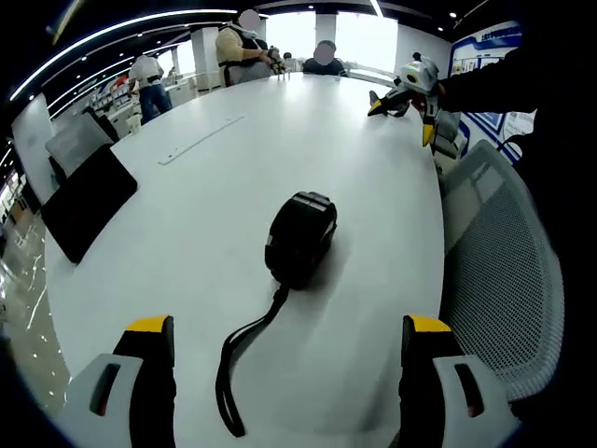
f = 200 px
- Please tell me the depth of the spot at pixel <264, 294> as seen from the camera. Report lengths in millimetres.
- Looks like 208 millimetres.
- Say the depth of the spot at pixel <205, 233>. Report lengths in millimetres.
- I'd estimate 261 millimetres.
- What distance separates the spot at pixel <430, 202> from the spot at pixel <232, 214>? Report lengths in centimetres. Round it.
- Close to 36 centimetres.
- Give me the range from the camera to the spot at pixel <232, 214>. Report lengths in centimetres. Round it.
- Roughly 29 centimetres from the viewpoint.
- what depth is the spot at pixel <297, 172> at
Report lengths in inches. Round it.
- I'd estimate 14 inches.
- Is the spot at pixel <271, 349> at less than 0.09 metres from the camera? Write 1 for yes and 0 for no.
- 0
